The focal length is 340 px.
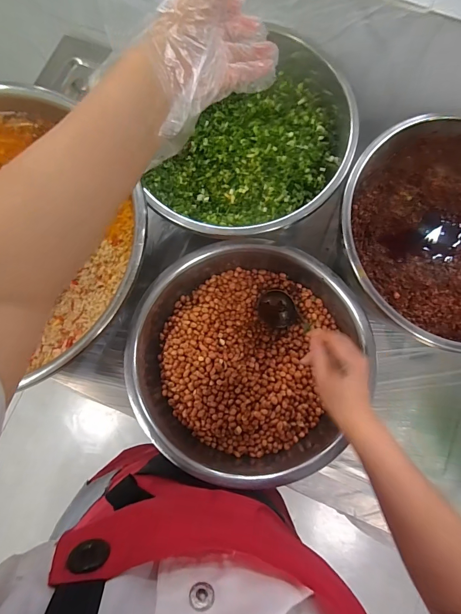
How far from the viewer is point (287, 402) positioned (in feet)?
1.66

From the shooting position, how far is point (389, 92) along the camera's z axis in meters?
0.55

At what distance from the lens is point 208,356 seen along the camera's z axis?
0.53 meters

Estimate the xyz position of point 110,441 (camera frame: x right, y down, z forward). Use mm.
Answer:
(-462, 520, 1313)

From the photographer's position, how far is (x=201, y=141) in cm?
60.8

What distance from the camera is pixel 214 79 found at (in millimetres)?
278

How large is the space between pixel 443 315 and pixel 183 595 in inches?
19.97

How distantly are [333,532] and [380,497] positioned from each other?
3.528ft

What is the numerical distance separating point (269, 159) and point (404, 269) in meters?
0.29

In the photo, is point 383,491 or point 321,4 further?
point 321,4

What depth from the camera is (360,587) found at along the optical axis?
1.15 m

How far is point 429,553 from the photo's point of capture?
1.074ft

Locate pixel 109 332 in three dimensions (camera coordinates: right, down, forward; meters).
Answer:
(-0.214, 0.045, 0.601)

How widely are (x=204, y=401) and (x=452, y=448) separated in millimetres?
422

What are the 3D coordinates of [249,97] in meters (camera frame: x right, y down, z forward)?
(0.033, -0.359, 0.583)

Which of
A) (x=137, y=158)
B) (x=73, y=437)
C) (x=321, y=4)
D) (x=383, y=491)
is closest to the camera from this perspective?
(x=137, y=158)

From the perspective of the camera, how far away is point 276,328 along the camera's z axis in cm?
58.0

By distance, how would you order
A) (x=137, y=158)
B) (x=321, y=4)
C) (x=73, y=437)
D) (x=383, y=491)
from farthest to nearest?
(x=73, y=437)
(x=321, y=4)
(x=383, y=491)
(x=137, y=158)

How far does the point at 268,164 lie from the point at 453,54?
0.29 meters

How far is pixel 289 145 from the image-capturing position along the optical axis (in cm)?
56.1

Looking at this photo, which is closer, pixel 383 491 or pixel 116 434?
pixel 383 491

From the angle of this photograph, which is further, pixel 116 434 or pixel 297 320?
pixel 116 434

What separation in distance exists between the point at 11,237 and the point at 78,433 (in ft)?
4.15
